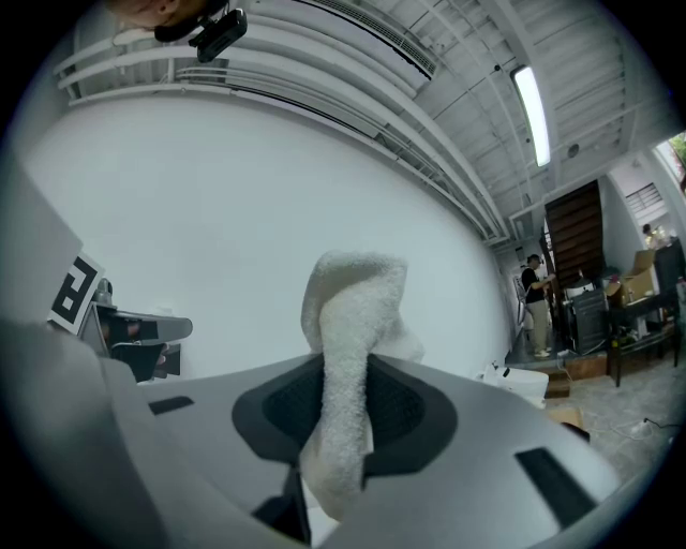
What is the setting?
an indoor workshop-like room
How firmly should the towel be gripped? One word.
Gently
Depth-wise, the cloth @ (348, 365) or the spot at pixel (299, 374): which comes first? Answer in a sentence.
Of the cloth @ (348, 365) and the spot at pixel (299, 374), the one in front from the camera's view is the spot at pixel (299, 374).
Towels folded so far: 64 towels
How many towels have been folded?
64 towels
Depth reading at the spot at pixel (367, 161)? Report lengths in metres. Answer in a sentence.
The z-distance from the camera to the spot at pixel (367, 161) is 1.092 m.
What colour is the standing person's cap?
black
